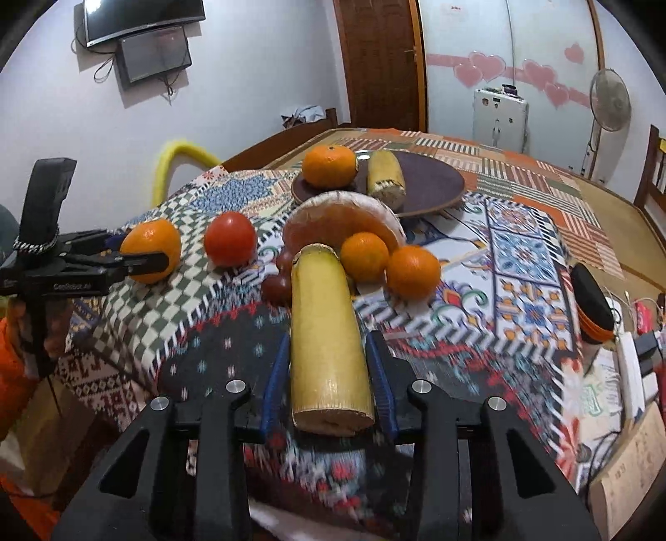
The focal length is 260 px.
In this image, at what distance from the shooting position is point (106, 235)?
0.20 meters

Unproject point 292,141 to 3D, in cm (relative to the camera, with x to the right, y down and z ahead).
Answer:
(-14.9, -61.8, 106.0)

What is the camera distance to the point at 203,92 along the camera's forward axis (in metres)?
1.10

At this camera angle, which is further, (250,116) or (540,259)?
(250,116)

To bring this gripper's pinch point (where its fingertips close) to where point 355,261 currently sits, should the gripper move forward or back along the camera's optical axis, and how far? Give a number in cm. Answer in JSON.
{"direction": "forward", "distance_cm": 4.1}

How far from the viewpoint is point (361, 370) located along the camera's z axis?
0.10 meters

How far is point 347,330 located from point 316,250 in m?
0.07

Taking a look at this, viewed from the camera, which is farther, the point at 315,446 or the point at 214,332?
the point at 214,332

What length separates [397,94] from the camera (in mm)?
2090

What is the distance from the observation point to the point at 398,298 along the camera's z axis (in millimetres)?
172

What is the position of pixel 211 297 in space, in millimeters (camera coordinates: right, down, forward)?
(-93, 17, 196)

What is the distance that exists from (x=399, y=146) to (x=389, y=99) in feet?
5.93

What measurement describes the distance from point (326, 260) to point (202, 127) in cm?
153.3

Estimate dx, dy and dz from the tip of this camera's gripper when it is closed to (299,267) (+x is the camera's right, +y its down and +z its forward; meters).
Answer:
(-0.018, -0.042, 0.033)

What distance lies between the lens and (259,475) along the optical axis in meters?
0.10

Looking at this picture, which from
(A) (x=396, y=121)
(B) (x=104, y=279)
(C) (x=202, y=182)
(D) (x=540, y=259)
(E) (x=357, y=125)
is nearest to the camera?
(B) (x=104, y=279)

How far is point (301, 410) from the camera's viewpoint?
0.09 m

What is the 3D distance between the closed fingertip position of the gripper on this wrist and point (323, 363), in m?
0.03

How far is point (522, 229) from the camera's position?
20.9cm

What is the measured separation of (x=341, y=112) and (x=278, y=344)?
3.08 m

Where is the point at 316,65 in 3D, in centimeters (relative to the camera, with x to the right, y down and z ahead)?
(-8.9, -203.9, 187.0)

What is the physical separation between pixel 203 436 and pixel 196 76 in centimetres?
168.9

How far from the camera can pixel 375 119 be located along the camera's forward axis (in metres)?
2.42

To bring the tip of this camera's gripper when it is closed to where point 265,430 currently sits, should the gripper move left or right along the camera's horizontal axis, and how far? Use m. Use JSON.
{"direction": "left", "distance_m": 0.019}

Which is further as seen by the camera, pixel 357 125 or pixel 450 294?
pixel 357 125

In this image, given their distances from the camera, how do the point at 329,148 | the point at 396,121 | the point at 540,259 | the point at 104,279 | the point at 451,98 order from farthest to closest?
the point at 396,121 → the point at 451,98 → the point at 329,148 → the point at 540,259 → the point at 104,279

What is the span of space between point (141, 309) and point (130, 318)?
1.5 centimetres
